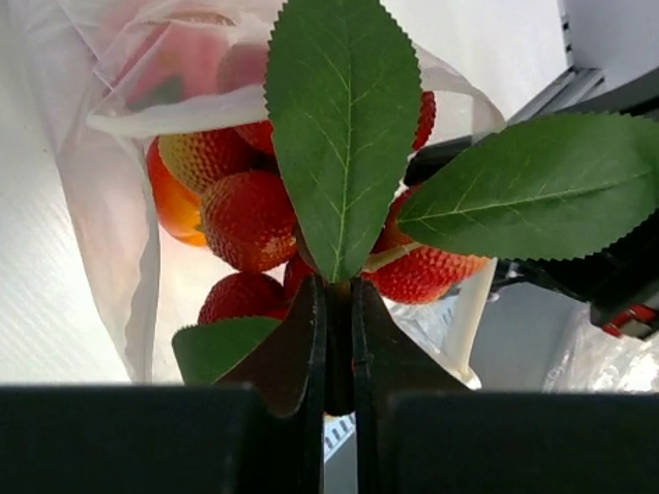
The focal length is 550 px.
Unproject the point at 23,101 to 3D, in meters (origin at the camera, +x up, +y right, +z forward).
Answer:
(0.084, -0.176, 0.314)

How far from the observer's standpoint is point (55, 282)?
35.0 centimetres

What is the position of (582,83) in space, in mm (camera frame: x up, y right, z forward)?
(220, 339, 701)

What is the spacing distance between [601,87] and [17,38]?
703 millimetres

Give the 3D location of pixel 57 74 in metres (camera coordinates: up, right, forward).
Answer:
(0.097, -0.152, 0.305)

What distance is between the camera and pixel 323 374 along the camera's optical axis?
0.083 m

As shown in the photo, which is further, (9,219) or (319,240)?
(9,219)

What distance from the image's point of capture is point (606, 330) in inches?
7.50

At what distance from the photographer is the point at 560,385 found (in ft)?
2.716

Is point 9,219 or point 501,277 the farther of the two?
point 501,277

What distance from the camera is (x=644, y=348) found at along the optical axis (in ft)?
2.963

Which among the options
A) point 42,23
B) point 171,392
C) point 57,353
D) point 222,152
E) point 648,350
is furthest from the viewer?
point 648,350

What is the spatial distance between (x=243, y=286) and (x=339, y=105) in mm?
83

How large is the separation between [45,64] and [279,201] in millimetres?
207

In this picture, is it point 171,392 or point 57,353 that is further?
point 57,353

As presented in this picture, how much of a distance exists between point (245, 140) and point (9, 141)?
7.87 inches

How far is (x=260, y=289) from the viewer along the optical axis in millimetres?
186

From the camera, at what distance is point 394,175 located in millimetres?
127

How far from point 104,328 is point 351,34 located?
0.314 meters

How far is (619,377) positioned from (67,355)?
0.833m

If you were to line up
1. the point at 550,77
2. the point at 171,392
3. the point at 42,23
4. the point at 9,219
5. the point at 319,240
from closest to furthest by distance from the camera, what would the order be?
1. the point at 171,392
2. the point at 319,240
3. the point at 42,23
4. the point at 9,219
5. the point at 550,77

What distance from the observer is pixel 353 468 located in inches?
2.09

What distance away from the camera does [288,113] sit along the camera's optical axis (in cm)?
12.7
